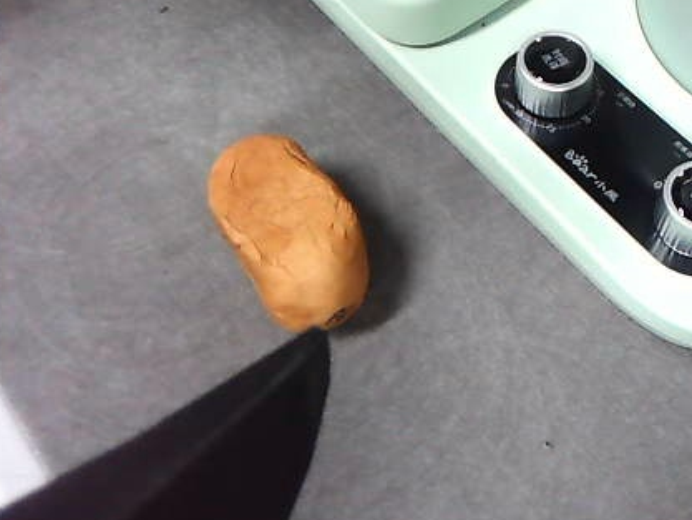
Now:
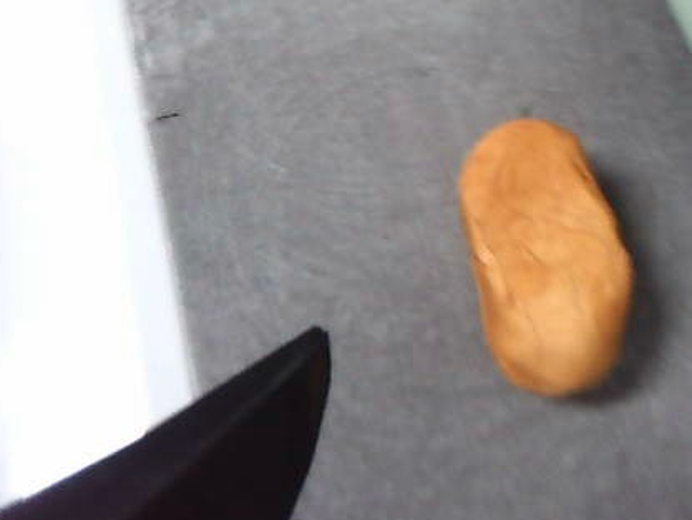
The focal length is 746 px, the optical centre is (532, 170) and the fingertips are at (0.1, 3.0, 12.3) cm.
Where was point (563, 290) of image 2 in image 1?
[304, 239]
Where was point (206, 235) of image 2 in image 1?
[6, 323]
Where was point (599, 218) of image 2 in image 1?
[319, 184]
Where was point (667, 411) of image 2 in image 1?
[423, 312]
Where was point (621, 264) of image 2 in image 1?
[344, 209]
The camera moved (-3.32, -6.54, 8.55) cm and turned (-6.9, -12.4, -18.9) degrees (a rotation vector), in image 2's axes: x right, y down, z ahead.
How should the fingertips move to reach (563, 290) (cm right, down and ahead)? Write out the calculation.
Same point in image 1: (304, 239)
Lens distortion: small
Corrected for the turn = (304, 239) rotated by (6.9, 12.4, 18.9) degrees = (474, 101)
Shift in y = 101 - 290 = -189 px
Pixels from centre = 101 - 170 = -69 px
Depth = (focal length × move down - pixels from centre × move ahead) / shift = (746 × (-6.54) - (-69) × 8.55) / (-189) = (-4878.84 - (-589.95)) / (-189) = -4288.89 / (-189) = 22.7 cm
Right of the camera = (x - centre x) × depth / focal length = (563 - 532) × 22.7 / 746 = 0.9 cm
Down from the camera = (y - centre y) × depth / focal length = (290 - 170) × 22.7 / 746 = 3.7 cm
Offset = (right, down, depth) - fingertips = (0.9, 3.7, 22.7) - (0.1, 3.0, 12.3) = (0.8, 0.7, 10.4) cm
Between the fingers? no
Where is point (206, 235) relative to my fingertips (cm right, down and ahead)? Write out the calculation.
Same point in image 1: (6, 323)
Lens distortion: small
Corrected for the turn = (6, 323) rotated by (6.9, 12.4, 18.9) degrees = (214, 88)
Shift in y = 88 - 235 = -147 px
Pixels from centre = 88 - 170 = -82 px
Depth = (focal length × move down - pixels from centre × move ahead) / shift = (746 × (-6.54) - (-82) × 8.55) / (-147) = (-4878.84 - (-701.1)) / (-147) = -4177.74 / (-147) = 28.4 cm
Right of the camera = (x - centre x) × depth / focal length = (206 - 532) × 28.4 / 746 = -12.4 cm
Down from the camera = (y - centre y) × depth / focal length = (235 - 170) × 28.4 / 746 = 2.5 cm
Offset = (right, down, depth) - fingertips = (-12.4, 2.5, 28.4) - (0.1, 3.0, 12.3) = (-12.5, -0.5, 16.1) cm
Between the fingers? no
